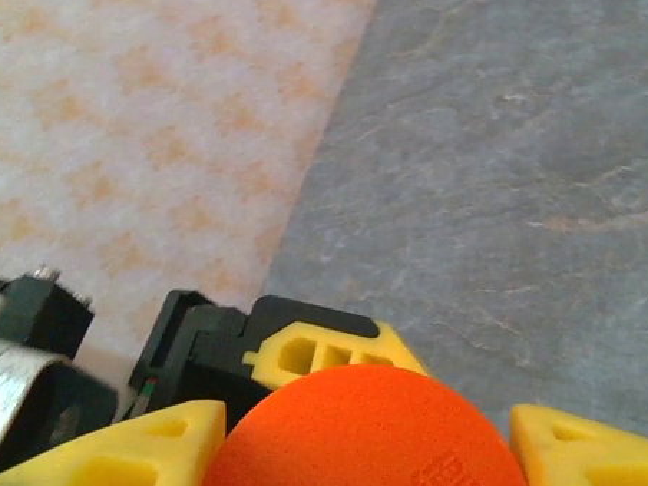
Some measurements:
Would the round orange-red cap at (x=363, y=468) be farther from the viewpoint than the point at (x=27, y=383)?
No
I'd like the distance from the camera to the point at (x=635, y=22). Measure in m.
It's roughly 0.382 m from the lens.
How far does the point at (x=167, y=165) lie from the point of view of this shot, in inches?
Maybe 27.9 in.
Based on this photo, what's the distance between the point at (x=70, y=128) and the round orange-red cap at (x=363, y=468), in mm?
Approximately 660 mm.
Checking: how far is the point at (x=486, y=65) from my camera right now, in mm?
499 mm or so.
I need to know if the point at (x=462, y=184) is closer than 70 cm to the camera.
Yes
